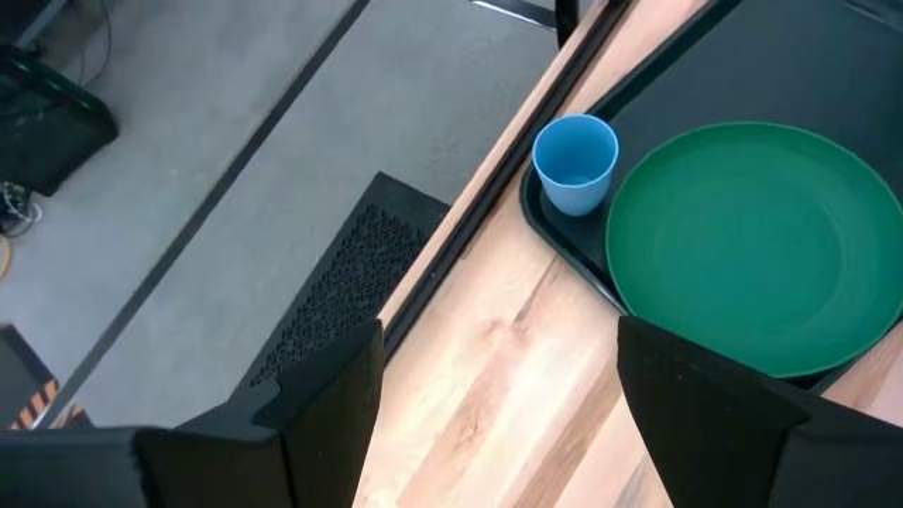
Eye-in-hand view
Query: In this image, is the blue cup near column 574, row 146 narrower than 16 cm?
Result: yes
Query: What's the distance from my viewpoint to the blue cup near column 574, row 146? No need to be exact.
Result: That's 47 cm.
